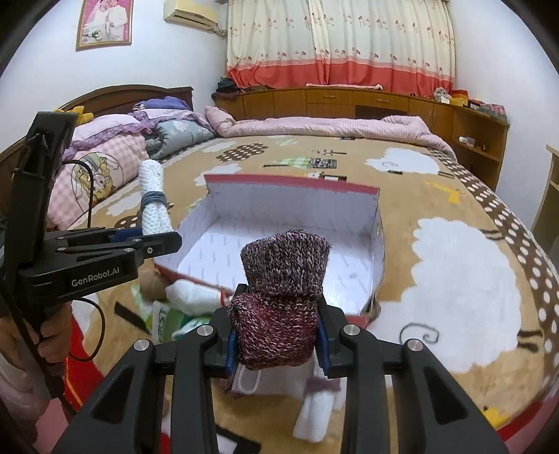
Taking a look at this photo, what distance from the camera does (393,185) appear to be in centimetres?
47.8

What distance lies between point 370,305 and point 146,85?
211.3 centimetres

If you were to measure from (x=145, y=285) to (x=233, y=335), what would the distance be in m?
0.234

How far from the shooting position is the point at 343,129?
0.969 meters

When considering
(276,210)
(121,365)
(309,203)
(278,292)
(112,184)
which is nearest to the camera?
(121,365)

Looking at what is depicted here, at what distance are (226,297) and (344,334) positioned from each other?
0.493ft

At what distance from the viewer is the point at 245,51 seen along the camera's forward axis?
198.6cm

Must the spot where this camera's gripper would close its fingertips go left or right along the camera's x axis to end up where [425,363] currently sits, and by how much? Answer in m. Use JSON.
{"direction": "right", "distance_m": 0.048}

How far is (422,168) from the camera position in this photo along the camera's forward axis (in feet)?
1.889

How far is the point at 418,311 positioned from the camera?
0.204 m

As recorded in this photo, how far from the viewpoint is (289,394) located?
6.36 inches

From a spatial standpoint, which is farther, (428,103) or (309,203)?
(428,103)

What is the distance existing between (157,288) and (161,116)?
1178 millimetres

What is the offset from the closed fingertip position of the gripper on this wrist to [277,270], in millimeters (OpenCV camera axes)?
(-2, -21, -35)

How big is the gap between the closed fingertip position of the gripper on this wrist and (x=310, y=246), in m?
0.046

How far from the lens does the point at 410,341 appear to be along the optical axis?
2.48 inches

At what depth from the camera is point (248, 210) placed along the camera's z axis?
35.8cm

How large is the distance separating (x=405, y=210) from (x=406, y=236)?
0.314 feet

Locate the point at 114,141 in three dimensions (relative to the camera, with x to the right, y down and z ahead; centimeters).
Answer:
(-71.6, -40.5, 66.0)

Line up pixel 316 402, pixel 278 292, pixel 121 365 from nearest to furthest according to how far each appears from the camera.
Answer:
pixel 121 365, pixel 278 292, pixel 316 402

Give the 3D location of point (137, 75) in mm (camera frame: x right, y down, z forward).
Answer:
(-1231, -1372, 1154)

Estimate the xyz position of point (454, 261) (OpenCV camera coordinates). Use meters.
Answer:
(0.270, 0.041, 0.251)

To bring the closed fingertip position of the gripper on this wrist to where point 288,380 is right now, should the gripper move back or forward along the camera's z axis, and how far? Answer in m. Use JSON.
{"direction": "forward", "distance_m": 0.035}

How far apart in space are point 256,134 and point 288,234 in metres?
1.212

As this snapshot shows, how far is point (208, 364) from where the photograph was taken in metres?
0.062

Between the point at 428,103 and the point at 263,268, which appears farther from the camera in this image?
the point at 428,103

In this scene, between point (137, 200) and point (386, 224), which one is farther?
point (137, 200)
